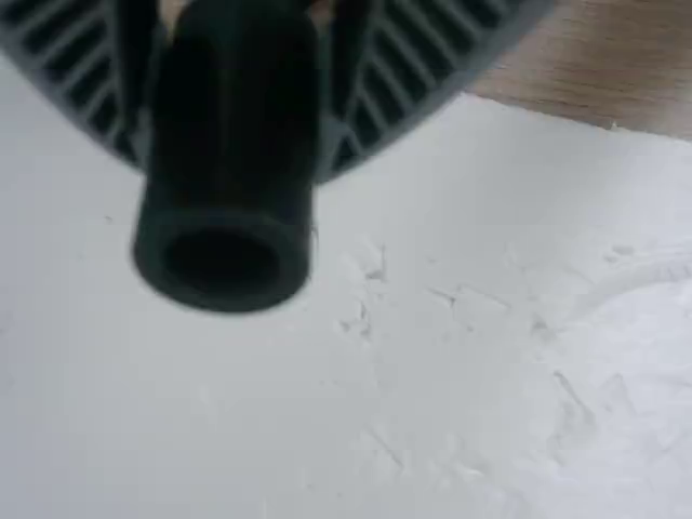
A string stretched from the spot at x=234, y=333 to the spot at x=150, y=319 would measure 4.0 cm.
Going straight from the spot at x=100, y=159 to the spot at x=576, y=337 covers 23.2 cm.
Looking through the camera, the spot at x=150, y=424 is about 24.9 cm away.
The picture puts the spot at x=234, y=333 at a depth of 23.7 cm.
Measured point to point, the spot at x=143, y=372 and the spot at x=30, y=406 are 6.3 cm apart.
The distance from the camera to the spot at x=576, y=337 comes out to 23.2 cm.
The spot at x=150, y=319 lies at roughly 23.5 cm from the camera.
The range from the camera to the spot at x=143, y=372 is 24.2 cm.
